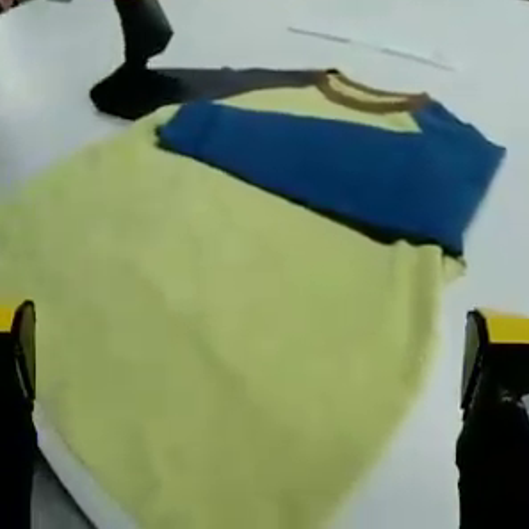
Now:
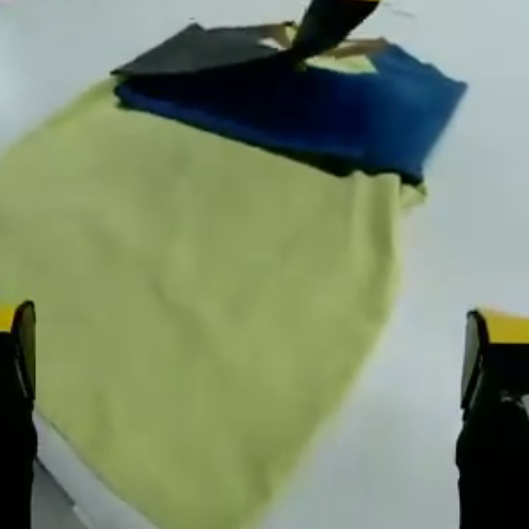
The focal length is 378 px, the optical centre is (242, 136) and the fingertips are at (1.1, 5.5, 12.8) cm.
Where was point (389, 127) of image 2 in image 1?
[430, 195]
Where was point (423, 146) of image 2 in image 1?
[463, 217]
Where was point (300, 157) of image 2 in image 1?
[342, 220]
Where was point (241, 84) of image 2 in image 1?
[283, 135]
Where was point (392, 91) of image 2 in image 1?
[434, 156]
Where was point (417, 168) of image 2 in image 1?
[458, 240]
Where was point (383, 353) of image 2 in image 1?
[418, 421]
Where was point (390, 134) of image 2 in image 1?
[432, 203]
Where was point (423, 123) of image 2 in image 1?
[463, 193]
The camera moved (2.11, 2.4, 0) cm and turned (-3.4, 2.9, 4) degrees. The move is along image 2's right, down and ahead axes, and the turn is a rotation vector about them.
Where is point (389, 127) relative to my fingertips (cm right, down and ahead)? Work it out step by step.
Match in image 1: (430, 195)
Lens distortion: too large to triangulate
Depth ≈ 26.8 cm
Right of the camera ≈ 11.0 cm
Down from the camera ≈ -0.7 cm
Offset = (right, down, depth) - fingertips = (11.0, -0.7, 26.8) - (1.1, 5.5, 12.8) = (9.9, -6.2, 14.0) cm
Would closing now pinch that exact spot? no
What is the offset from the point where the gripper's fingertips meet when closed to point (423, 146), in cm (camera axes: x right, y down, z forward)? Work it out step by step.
Match in image 1: (463, 217)
Lens distortion: too large to triangulate
Depth ≈ 24.4 cm
Right of the camera ≈ 12.7 cm
Down from the camera ≈ 0.7 cm
Offset = (right, down, depth) - fingertips = (12.7, 0.7, 24.4) - (1.1, 5.5, 12.8) = (11.6, -4.8, 11.6) cm
Would closing now pinch that exact spot? no
